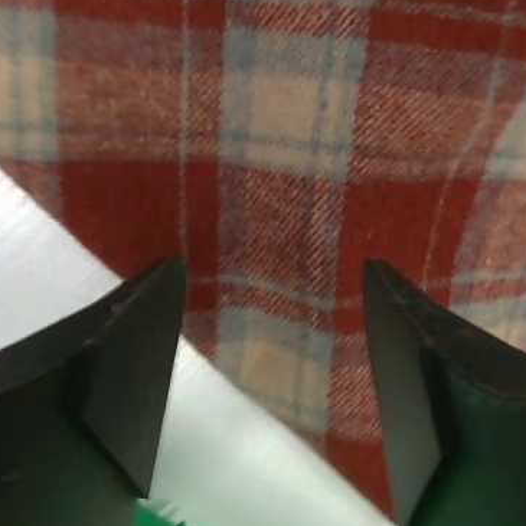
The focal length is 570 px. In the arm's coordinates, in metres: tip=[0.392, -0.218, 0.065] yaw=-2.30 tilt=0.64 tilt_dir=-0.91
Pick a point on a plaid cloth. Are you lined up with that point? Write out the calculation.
Plaid cloth: pixel (275, 68)
Going straight down, the gripper lands at: (260, 227)
Gap right in the picture ≈ 0.006 m
Gap up in the picture ≈ 0.051 m
Picture right, in the arm's axes = (cos(yaw), sin(yaw)) = (cos(-2.30), sin(-2.30)) = (-0.666, -0.746)
Picture up, in the arm's axes = (-sin(yaw), cos(yaw)) = (0.746, -0.666)
Move = gap right × picture right + gap up × picture up = 0.006 × (-0.666, -0.746) + 0.051 × (0.746, -0.666) = (0.034, -0.038) m
Goal = tip + move = (0.392, -0.218) + (0.034, -0.038) = (0.426, -0.256) m
Distance to move = √(0.034² + (-0.038)²) = 0.051 m
Lined up (within 0.02 m)? 0.051 ≥ 0.02, so no
